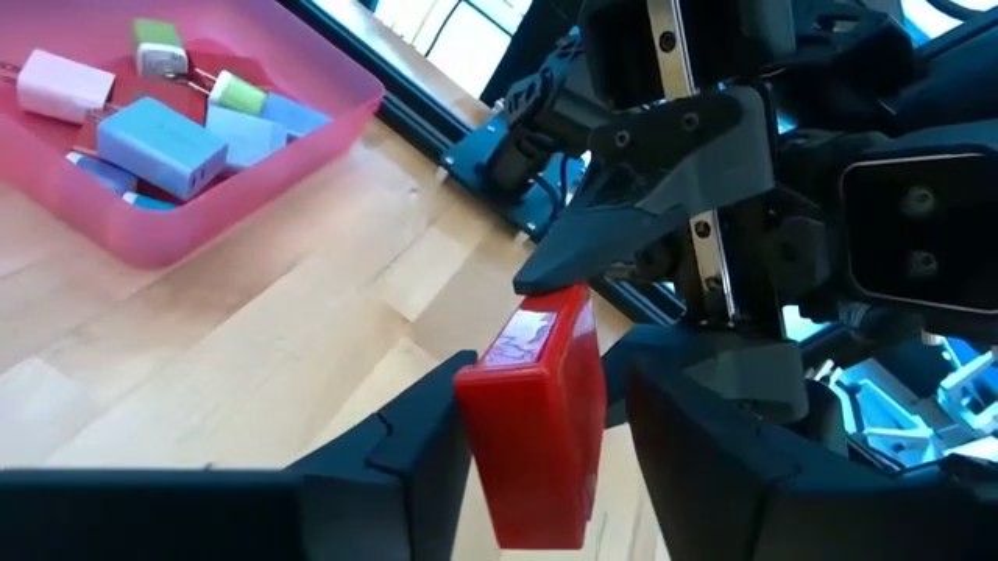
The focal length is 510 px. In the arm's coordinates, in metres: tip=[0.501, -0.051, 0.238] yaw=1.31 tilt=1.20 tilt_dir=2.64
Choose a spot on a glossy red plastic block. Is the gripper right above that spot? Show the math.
Glossy red plastic block: pixel (532, 390)
Where the gripper would land: (550, 373)
Offset right in the picture ≈ -0.018 m
Offset up in the picture ≈ -0.020 m
Picture right, in the arm's axes = (cos(yaw), sin(yaw)) = (cos(1.31), sin(1.31)) = (0.258, 0.966)
Picture up, in the arm's axes = (-sin(yaw), cos(yaw)) = (-0.966, 0.258)
Move = offset right · picture right + offset up · picture up = -0.018 · (0.258, 0.966) + (-0.020) · (-0.966, 0.258) = (0.015, -0.023) m
New position = tip + move = (0.501, -0.051) + (0.015, -0.023) = (0.516, -0.074) m
Distance to move = √(0.015² + (-0.023)²) = 0.027 m
Lined up (within 0.02 m)? 0.027 ≥ 0.02, so no
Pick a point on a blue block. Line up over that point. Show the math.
Blue block: pixel (153, 142)
Where the gripper would land: (550, 373)
Offset right in the picture ≈ -0.158 m
Offset up in the picture ≈ 0.215 m
Picture right, in the arm's axes = (cos(yaw), sin(yaw)) = (cos(1.31), sin(1.31)) = (0.258, 0.966)
Picture up, in the arm's axes = (-sin(yaw), cos(yaw)) = (-0.966, 0.258)
Move = offset right · picture right + offset up · picture up = -0.158 · (0.258, 0.966) + 0.215 · (-0.966, 0.258) = (-0.248, -0.097) m
New position = tip + move = (0.501, -0.051) + (-0.248, -0.097) = (0.253, -0.148) m
Distance to move = √((-0.248)² + (-0.097)²) = 0.266 m
Lined up already (within 0.02 m)? 0.266 ≥ 0.02, so no
